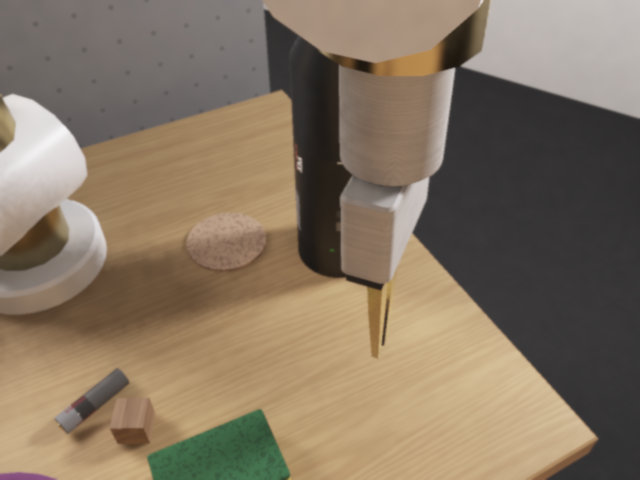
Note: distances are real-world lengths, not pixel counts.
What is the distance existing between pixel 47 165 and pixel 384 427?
1.258 feet

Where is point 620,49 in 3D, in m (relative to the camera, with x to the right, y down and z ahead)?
(1.064, -0.674, 2.179)

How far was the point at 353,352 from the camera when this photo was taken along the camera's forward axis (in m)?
0.58

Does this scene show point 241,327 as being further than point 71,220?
No

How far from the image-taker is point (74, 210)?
67.3 centimetres

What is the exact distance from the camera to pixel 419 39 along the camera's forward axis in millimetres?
235

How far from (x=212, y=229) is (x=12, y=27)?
352mm

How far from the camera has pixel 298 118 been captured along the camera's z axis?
20.84 inches

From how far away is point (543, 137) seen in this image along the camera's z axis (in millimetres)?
2212

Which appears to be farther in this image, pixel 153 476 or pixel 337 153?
pixel 337 153

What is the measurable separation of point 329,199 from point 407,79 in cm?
28.7

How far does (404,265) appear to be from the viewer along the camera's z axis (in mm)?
660

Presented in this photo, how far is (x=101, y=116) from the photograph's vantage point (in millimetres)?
872

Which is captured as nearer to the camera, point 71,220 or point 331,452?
point 331,452

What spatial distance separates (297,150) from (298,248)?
142 mm

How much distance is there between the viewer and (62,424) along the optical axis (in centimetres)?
51.5

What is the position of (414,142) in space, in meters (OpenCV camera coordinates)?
(0.048, -0.050, 0.314)
